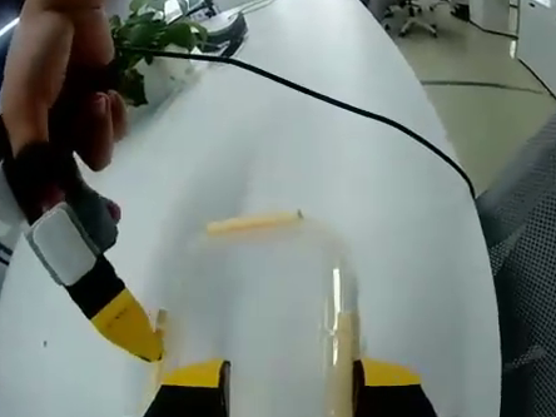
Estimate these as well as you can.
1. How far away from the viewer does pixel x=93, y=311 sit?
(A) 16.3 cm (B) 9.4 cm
(B) 9.4 cm
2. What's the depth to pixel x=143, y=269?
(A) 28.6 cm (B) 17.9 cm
(A) 28.6 cm
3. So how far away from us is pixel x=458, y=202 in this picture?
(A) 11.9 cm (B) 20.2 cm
(B) 20.2 cm
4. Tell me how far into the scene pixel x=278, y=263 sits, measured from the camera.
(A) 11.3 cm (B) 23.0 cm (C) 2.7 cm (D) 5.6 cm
(B) 23.0 cm
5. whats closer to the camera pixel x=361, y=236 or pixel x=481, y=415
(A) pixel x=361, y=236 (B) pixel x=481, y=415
(B) pixel x=481, y=415
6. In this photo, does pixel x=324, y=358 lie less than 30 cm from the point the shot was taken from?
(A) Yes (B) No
(A) Yes
